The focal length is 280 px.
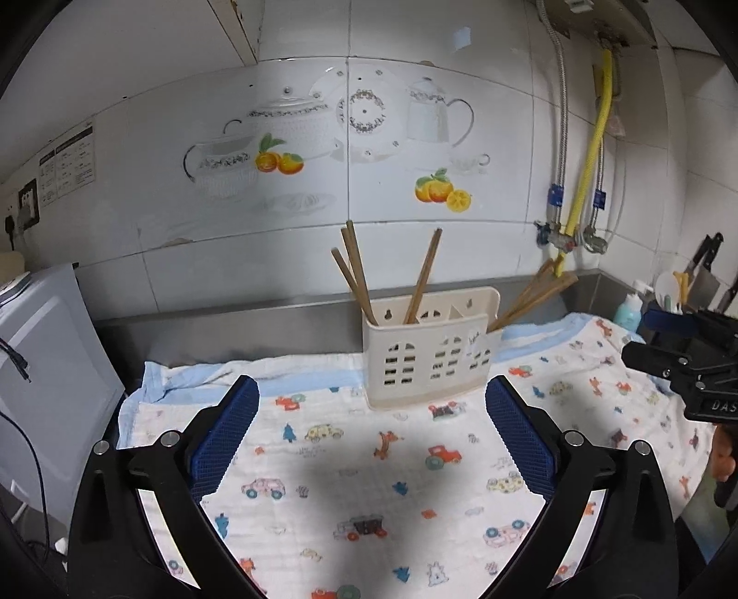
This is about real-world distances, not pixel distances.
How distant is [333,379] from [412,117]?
1.343 feet

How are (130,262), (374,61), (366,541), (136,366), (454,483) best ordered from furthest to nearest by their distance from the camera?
1. (136,366)
2. (130,262)
3. (374,61)
4. (454,483)
5. (366,541)

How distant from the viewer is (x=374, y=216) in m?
0.403

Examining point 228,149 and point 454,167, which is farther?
point 454,167

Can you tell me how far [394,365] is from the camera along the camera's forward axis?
1.108 ft

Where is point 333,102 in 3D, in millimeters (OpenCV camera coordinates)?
(-51, -263, 313)

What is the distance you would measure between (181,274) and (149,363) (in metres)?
0.174

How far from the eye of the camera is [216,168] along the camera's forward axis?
12.35 inches

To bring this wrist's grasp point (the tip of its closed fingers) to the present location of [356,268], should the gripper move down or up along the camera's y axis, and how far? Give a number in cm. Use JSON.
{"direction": "up", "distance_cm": 6.7}

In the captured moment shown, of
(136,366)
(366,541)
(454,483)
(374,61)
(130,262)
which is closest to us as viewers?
(366,541)

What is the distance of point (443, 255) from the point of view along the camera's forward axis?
0.458 m

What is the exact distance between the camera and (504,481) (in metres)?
0.257

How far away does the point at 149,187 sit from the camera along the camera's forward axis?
0.292m

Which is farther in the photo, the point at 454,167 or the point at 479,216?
the point at 479,216

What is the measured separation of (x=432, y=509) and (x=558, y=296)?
0.524 meters

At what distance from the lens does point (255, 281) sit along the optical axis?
0.402 m

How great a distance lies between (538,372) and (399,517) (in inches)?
13.38

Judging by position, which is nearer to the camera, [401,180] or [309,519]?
[309,519]

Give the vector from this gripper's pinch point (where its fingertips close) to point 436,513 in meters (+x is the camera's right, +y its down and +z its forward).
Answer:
(0.069, 0.195, 0.104)

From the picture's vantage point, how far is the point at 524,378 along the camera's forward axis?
0.416 meters

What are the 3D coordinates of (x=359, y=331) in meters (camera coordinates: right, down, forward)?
(-0.020, 0.052, 0.446)

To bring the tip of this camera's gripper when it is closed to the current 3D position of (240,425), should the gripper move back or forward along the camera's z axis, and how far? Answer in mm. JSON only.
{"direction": "back", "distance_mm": 41}

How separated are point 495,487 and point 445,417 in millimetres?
126

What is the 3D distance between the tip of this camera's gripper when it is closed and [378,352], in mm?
197

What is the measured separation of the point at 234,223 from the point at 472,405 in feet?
1.400

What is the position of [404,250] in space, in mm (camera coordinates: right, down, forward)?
(50, -74, 438)

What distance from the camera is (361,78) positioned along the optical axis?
30.3cm
